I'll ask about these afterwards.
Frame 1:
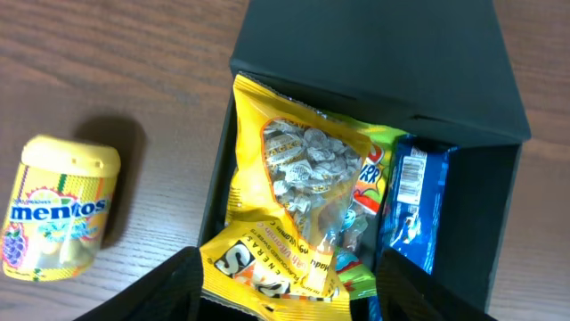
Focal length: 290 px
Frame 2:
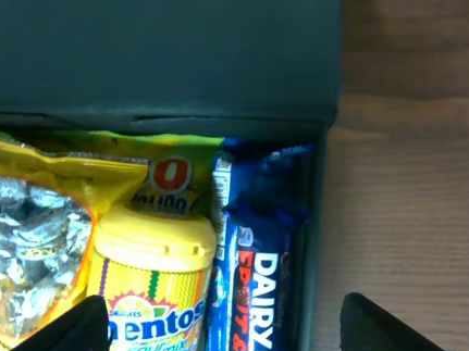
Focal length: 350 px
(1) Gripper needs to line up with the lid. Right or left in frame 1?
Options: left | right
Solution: left
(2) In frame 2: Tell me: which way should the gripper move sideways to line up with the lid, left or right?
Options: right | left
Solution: left
